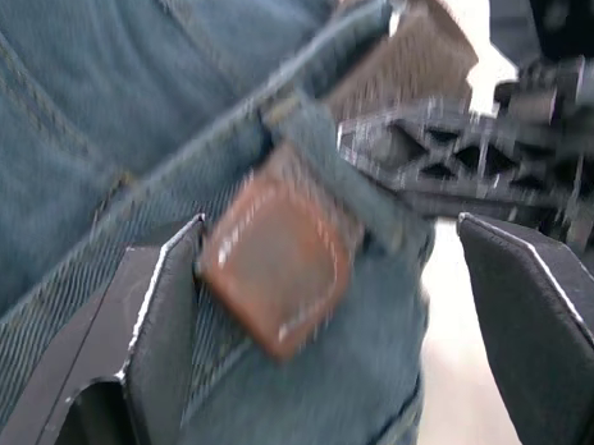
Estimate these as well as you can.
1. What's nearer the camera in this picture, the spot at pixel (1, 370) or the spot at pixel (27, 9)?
spot at pixel (1, 370)
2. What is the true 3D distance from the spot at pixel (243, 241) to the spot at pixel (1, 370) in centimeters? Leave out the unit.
5.1
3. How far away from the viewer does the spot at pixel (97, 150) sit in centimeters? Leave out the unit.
13.7
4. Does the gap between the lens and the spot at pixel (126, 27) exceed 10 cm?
Yes
